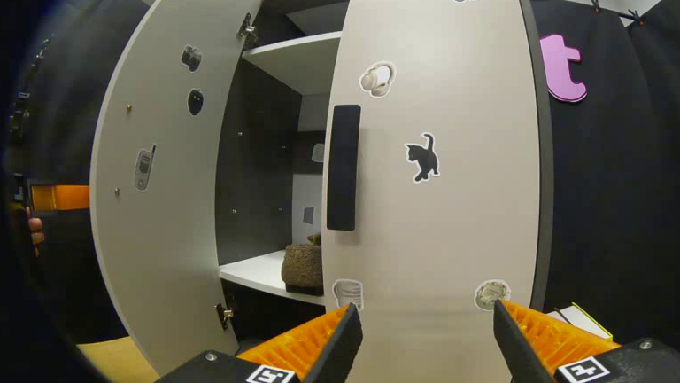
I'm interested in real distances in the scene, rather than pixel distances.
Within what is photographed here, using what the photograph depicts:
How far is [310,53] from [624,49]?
0.955 metres

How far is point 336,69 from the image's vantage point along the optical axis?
0.383 meters

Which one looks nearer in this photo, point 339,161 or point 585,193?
point 339,161

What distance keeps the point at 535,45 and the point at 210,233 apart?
0.690 m

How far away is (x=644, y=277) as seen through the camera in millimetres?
419

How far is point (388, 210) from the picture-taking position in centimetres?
35.2

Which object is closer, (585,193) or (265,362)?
(265,362)

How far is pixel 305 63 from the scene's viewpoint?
537 mm

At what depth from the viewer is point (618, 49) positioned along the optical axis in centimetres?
44.3

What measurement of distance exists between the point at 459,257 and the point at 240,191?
1.609 feet

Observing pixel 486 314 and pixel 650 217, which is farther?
pixel 650 217

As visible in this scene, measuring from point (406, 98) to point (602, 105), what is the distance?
2.205ft

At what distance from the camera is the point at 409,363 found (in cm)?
34.5

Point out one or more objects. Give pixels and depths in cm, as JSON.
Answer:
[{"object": "white shelf", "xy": [256, 273], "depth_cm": 55.0}]

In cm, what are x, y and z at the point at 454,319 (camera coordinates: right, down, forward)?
(13.9, 19.8, 32.1)

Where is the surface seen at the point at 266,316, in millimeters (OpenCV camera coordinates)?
(-213, 361, 656)

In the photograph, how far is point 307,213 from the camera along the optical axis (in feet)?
2.528

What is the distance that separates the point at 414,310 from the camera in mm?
341
